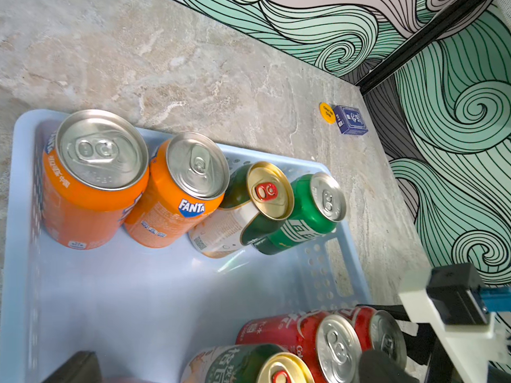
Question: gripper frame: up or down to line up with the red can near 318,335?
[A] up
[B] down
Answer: B

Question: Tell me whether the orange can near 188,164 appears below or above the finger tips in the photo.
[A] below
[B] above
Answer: B

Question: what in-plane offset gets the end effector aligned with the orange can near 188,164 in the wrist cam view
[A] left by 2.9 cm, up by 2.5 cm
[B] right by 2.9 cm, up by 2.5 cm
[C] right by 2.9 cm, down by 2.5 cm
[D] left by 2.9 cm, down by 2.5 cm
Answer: A

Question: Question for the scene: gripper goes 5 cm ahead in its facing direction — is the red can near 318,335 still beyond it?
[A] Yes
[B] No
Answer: A

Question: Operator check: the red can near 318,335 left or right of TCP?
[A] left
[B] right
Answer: B

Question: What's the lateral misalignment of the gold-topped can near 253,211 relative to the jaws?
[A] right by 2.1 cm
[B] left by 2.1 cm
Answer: A

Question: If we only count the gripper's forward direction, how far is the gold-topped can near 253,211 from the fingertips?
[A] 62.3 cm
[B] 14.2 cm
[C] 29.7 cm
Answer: B

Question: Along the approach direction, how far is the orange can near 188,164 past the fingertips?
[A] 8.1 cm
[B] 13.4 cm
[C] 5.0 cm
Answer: B

